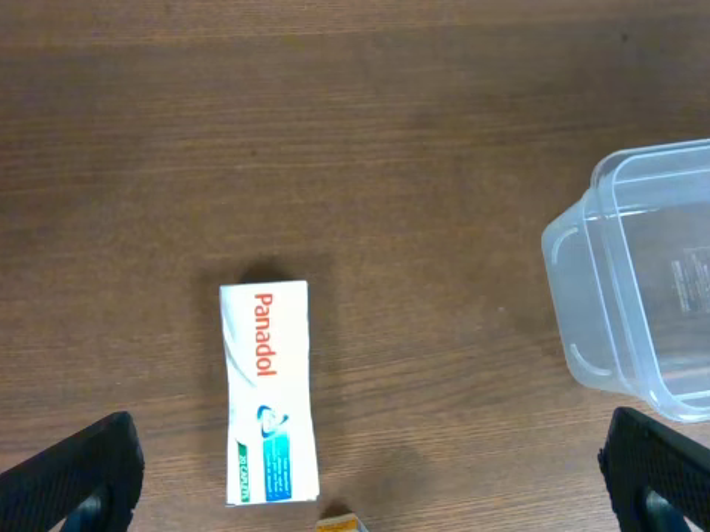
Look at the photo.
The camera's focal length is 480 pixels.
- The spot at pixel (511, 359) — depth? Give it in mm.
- I'd say 309 millimetres.
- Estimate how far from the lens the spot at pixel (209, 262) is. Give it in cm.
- I'd estimate 31.6 centimetres.
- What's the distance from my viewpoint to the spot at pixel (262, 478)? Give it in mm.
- Roughly 259 millimetres from the viewpoint.
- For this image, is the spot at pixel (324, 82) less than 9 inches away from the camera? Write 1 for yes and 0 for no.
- 0
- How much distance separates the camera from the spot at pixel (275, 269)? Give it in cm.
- The spot at pixel (275, 269) sits about 31.7 centimetres away.
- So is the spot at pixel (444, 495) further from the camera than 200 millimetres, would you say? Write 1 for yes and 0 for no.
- 1
